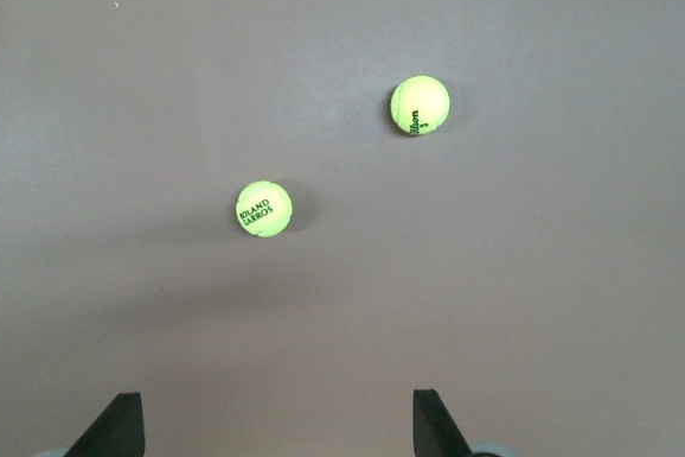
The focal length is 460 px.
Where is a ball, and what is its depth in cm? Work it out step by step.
Location: (420, 103)
Edge pixels: (390, 105), (448, 105)
Size in the image = 448 - 390 = 58 px
Real size ≈ 6.6 cm
Depth = focal length * real size / size in the image = 460 * 6.6 / 58 = 52.3 cm
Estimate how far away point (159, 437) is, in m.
0.667
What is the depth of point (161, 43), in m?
0.562
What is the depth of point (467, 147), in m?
0.589
